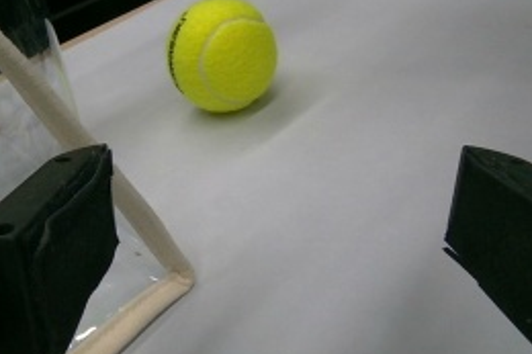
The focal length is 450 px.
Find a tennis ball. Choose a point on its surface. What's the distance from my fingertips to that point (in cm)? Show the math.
Where the fingertips would meet: at (291, 178), depth ≈ 11.2 cm
Tennis ball: at (224, 56), depth ≈ 24.1 cm
Ahead = object depth − fingertip depth = 24.1 − 11.2 = 12.9 cm
Right of the fingertips ≈ -2.5 cm
Down from the fingertips ≈ -6.4 cm
Distance = √(ahead² + right² + down²) = √(12.9² + (-2.5)² + (-6.4)²) = 14.6 cm
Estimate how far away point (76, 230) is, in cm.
8.3
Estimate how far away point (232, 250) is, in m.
0.19
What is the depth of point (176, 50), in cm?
24.7
